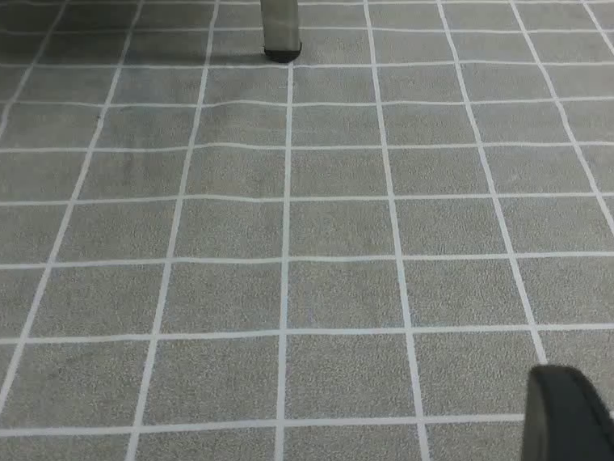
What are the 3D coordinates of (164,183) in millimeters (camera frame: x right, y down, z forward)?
(-67, -22, 348)

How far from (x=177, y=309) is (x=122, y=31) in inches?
9.13

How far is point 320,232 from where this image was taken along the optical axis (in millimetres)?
322

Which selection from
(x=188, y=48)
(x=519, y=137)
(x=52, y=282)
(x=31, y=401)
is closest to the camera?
(x=31, y=401)

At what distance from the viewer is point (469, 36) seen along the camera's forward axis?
447 millimetres

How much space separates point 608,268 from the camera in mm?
302

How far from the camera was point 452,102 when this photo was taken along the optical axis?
396mm

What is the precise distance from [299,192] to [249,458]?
13.7 cm

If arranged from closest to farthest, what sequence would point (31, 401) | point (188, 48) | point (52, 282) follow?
point (31, 401)
point (52, 282)
point (188, 48)

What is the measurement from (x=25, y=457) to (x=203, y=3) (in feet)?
1.069

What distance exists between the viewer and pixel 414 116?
15.20 inches

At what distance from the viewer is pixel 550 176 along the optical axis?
0.348 m

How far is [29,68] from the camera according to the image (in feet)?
1.394

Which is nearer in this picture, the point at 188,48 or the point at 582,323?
the point at 582,323

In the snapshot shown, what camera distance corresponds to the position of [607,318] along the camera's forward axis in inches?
11.11

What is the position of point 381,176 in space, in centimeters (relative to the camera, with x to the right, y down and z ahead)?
(3.6, -2.6, 35.0)

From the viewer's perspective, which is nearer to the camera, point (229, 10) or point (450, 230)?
point (450, 230)

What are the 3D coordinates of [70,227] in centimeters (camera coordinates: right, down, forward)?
(-10.3, -0.1, 32.7)

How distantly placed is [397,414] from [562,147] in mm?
182

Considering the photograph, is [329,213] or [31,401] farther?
[329,213]

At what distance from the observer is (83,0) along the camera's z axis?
1.598ft

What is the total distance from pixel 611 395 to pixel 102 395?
0.594 feet

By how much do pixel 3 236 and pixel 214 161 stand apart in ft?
0.327
